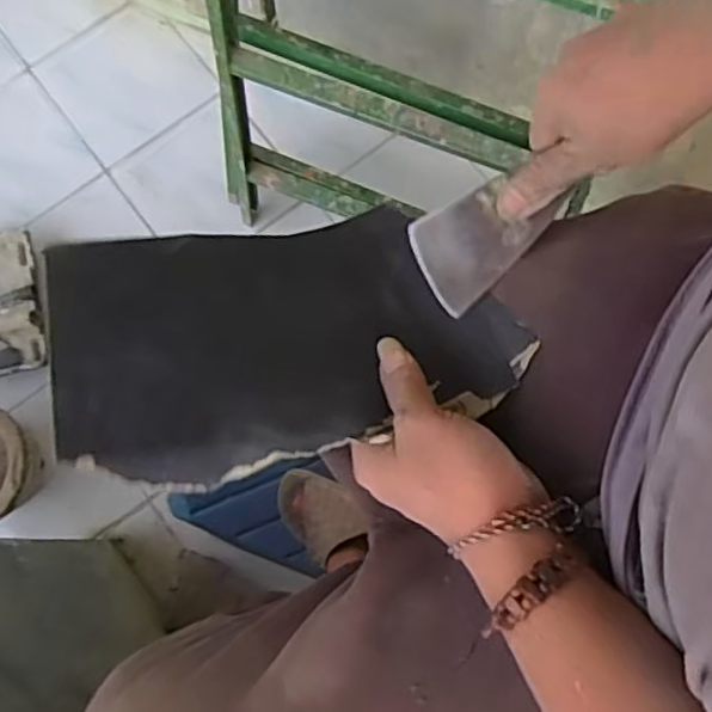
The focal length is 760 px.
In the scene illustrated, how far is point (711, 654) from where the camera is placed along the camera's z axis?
24.1cm

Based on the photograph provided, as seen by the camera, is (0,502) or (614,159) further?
(0,502)

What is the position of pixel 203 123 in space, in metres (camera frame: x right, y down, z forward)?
(-0.318, -0.486, 1.581)

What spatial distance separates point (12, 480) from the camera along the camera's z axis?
1.293m

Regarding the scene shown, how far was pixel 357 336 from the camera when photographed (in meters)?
0.406

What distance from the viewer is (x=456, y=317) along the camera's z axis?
421 mm

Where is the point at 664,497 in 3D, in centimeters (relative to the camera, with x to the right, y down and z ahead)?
(11.4, 5.2, 28.0)

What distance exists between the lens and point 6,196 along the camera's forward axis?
161.2 cm

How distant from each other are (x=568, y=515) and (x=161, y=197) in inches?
54.64

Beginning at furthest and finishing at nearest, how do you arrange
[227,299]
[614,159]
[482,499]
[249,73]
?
[249,73], [227,299], [614,159], [482,499]

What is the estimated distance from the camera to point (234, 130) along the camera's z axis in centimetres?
120.7

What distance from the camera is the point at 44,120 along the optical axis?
162.1 cm

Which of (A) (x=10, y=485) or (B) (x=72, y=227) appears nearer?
(A) (x=10, y=485)

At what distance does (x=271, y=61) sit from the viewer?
102.8 cm

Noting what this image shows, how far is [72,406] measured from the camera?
0.333 meters

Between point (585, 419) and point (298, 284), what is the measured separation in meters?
0.172

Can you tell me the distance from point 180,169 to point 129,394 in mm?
1316

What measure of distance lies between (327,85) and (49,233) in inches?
32.12

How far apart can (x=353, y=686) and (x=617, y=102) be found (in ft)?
0.955

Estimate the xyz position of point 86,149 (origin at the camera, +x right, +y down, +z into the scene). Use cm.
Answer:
(-55.9, -42.7, 156.9)

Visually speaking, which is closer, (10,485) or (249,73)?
(249,73)

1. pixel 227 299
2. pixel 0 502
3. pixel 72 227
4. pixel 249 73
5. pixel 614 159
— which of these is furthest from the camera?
pixel 72 227

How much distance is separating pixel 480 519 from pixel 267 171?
3.555ft
